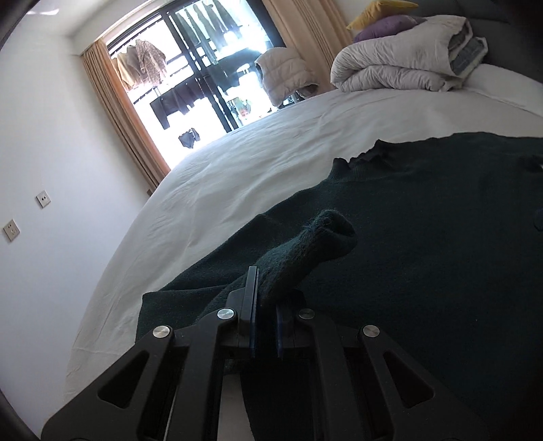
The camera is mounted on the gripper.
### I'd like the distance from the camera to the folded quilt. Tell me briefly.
The depth is 56.3 cm.

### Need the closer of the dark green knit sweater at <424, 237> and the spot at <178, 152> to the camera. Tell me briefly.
The dark green knit sweater at <424, 237> is in front.

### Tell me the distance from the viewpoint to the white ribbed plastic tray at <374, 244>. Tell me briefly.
No white ribbed plastic tray in view, so I can't say.

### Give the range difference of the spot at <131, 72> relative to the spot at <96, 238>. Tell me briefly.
I'd say 72.2 cm.

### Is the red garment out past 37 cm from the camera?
The camera can't see the red garment from here.

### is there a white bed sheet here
yes

